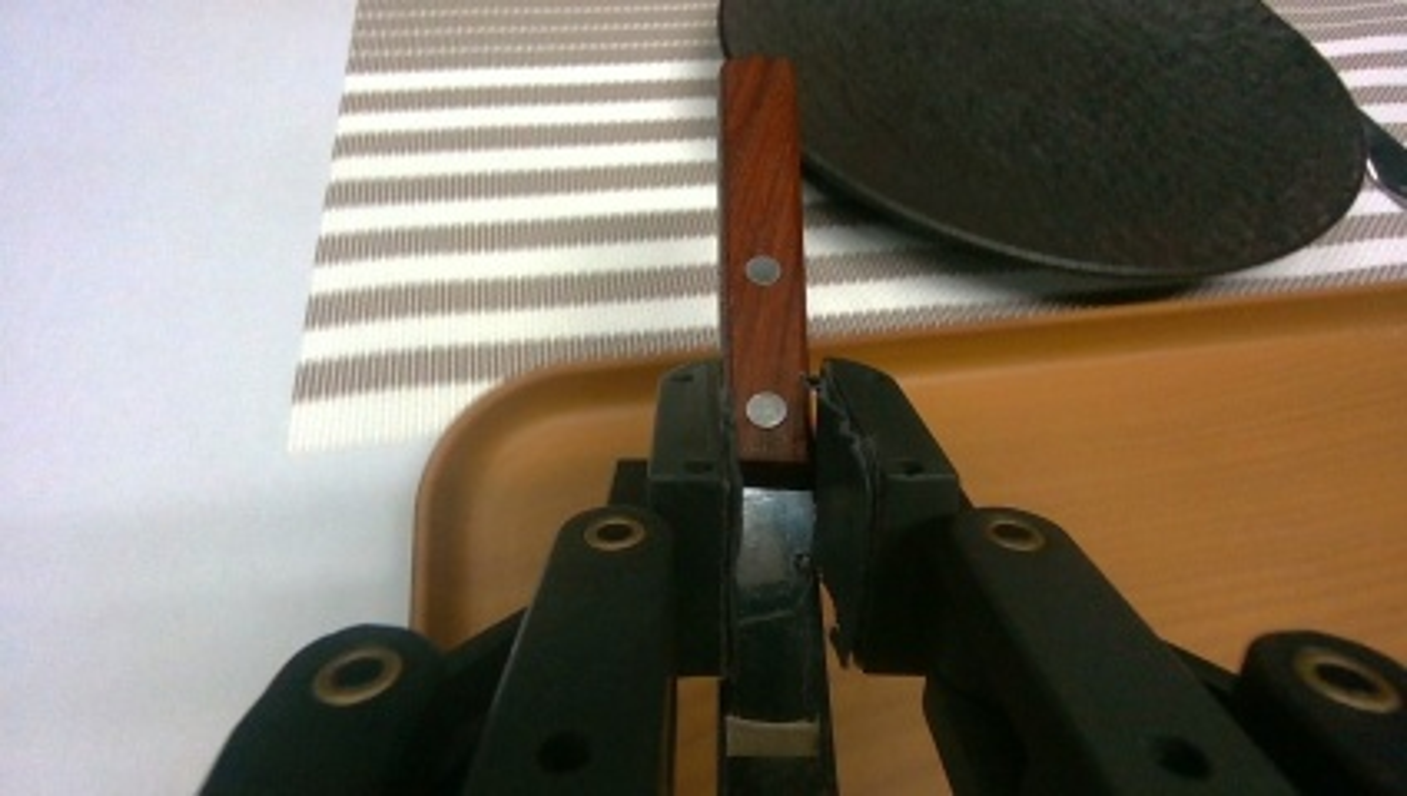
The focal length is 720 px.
the depth move for the black plate @ (1119, 137) to reach the reddish-brown handle, relative to the camera, is closer
Against the reddish-brown handle, in depth from the camera, the striped placemat @ (519, 243) is farther.
Which way the black plate @ (1119, 137) moves to reach the striped placemat @ (519, 243), left or right in the image: left.
Carrying the reddish-brown handle to the black plate @ (1119, 137) means a horizontal move to the right in the frame.
